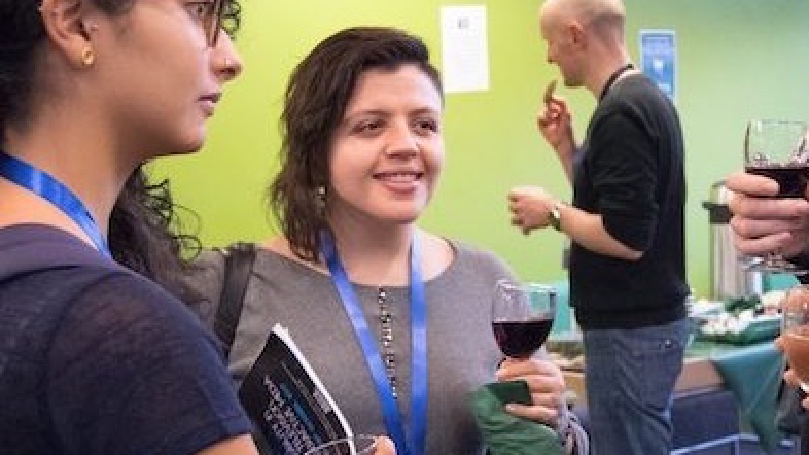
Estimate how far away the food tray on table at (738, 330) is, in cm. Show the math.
Opposite edges: (695, 332), (780, 325)
True size ≈ 33.9 cm
Apparent size = √((780 − 695)² + (332 − 325)²) = 85 px
Focal length ≈ 1370 px
Distance = focal length × true size / apparent size = 1370 × 33.9 / 85 = 546.4 cm
